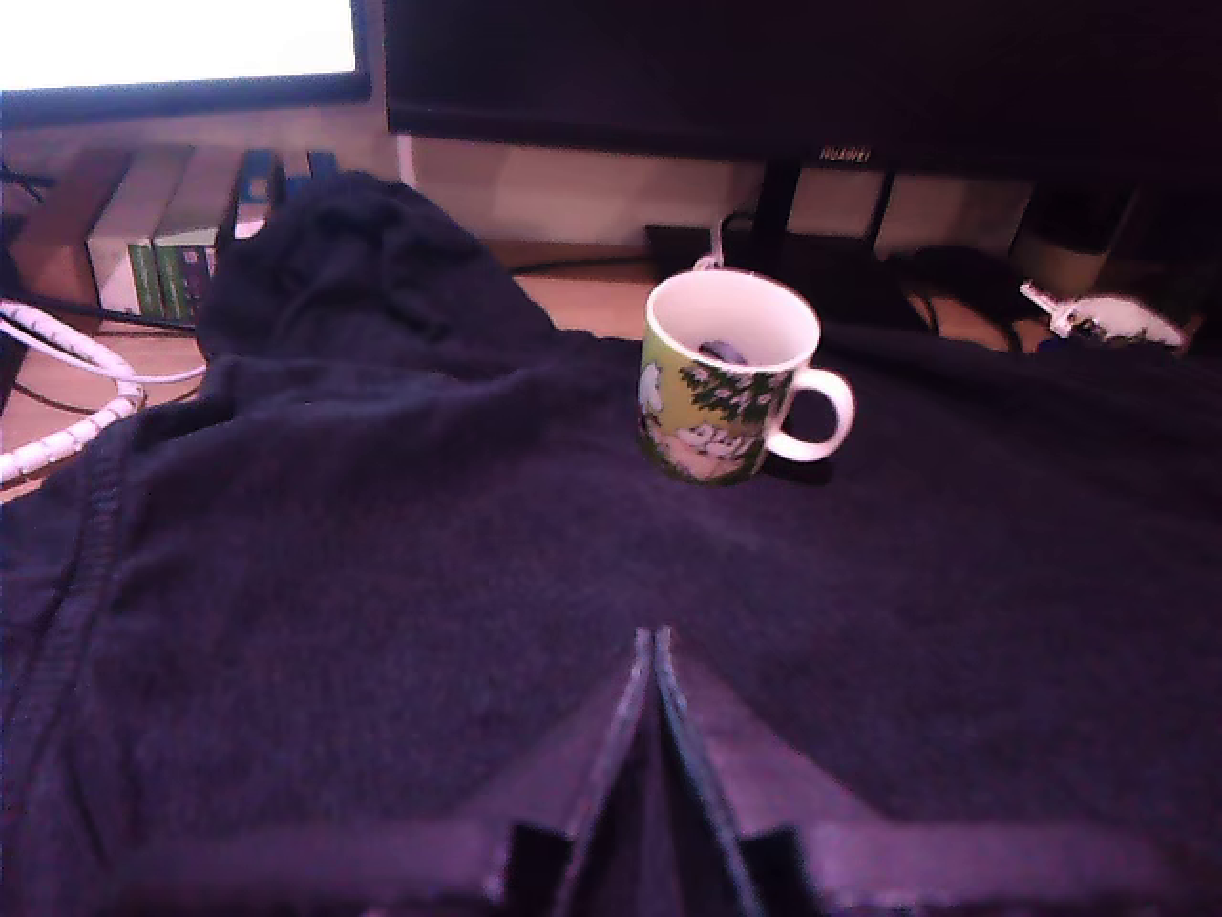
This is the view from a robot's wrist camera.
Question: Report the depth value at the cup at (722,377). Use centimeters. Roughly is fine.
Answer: 38 cm

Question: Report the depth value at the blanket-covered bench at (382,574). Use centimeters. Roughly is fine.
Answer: 35 cm

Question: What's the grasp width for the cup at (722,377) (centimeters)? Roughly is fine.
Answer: 11 cm

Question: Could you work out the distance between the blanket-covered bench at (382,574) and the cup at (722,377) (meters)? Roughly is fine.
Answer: 0.17 m

